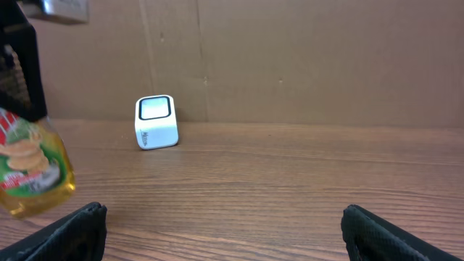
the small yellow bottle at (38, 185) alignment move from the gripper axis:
left 18 centimetres, down 7 centimetres
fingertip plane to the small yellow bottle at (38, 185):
11 centimetres
